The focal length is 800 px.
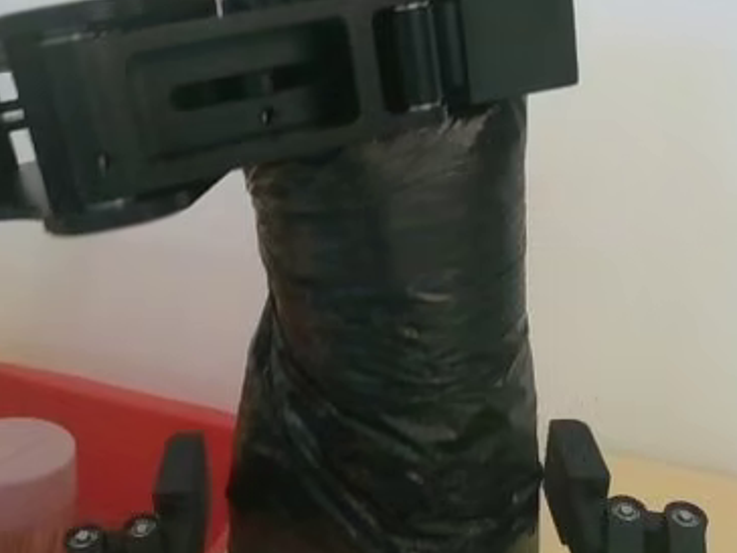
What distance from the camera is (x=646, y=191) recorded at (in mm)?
334

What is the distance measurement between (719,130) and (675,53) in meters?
0.035

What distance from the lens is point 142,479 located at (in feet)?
1.247

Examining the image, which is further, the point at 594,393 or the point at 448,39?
the point at 594,393

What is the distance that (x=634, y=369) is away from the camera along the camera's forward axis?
35.7cm

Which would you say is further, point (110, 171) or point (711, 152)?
point (711, 152)

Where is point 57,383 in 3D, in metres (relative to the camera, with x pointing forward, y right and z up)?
(0.382, -0.152, -0.052)

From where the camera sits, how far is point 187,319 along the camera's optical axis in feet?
1.348

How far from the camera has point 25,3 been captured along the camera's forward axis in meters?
0.383

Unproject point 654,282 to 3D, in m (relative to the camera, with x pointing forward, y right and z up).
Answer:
(0.344, 0.123, -0.003)

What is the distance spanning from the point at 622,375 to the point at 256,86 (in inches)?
11.81

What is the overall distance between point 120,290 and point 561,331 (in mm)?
225

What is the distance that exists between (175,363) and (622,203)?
0.779 feet

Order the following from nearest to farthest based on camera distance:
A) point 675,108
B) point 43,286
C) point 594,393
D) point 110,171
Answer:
point 110,171
point 675,108
point 594,393
point 43,286

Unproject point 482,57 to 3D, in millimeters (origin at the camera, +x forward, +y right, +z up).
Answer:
(106, 15, 29)

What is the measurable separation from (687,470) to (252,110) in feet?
1.055

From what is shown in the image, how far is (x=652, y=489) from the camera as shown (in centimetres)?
34.7

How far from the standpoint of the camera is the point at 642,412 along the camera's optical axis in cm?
36.1

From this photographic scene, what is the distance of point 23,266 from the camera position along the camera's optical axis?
0.427 meters

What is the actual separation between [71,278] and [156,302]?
5.1 cm

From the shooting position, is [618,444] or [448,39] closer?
[448,39]

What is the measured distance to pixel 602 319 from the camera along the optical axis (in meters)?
0.355

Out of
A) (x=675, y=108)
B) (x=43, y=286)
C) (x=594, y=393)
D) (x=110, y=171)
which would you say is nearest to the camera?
(x=110, y=171)
